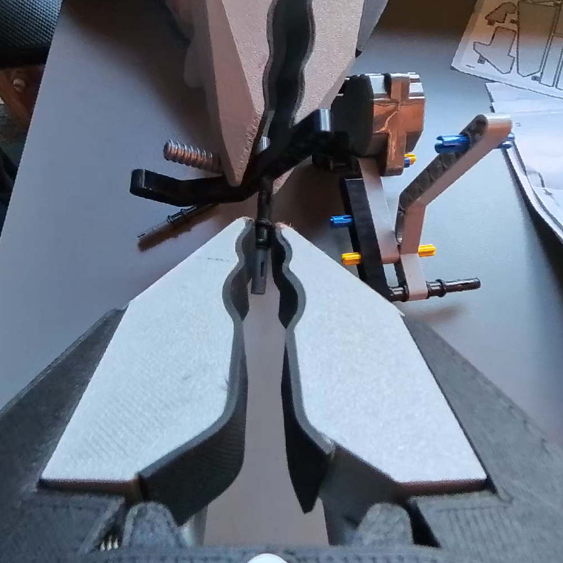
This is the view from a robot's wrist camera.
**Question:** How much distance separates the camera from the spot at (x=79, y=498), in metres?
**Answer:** 0.062 metres

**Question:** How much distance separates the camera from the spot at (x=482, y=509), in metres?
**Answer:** 0.063 metres

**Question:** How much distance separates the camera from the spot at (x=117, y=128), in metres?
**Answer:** 0.231 metres

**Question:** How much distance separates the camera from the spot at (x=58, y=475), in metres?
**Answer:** 0.064 metres

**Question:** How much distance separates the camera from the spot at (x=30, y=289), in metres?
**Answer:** 0.193 metres

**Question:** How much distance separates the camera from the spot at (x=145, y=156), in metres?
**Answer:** 0.223 metres

